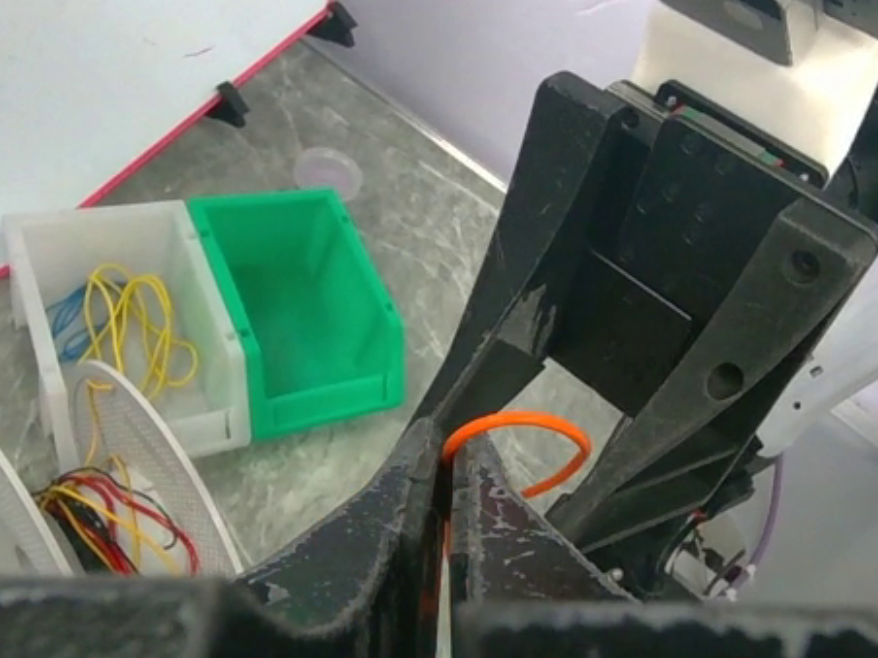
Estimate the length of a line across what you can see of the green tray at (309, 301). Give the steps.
Physical size ≈ 18.3 cm
Edges: (274, 195), (338, 419)
Size in pixels = √((338 − 274)² + (419 − 195)²) = 233 px
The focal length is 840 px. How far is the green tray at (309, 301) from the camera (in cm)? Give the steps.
Depth = focal length × physical size / size in pixels = 840 × 18.3 / 233 = 66.0 cm
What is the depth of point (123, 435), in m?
0.423
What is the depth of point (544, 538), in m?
0.091
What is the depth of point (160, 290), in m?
0.619
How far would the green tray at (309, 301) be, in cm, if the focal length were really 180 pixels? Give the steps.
Depth = focal length × physical size / size in pixels = 180 × 18.3 / 233 = 14.1 cm
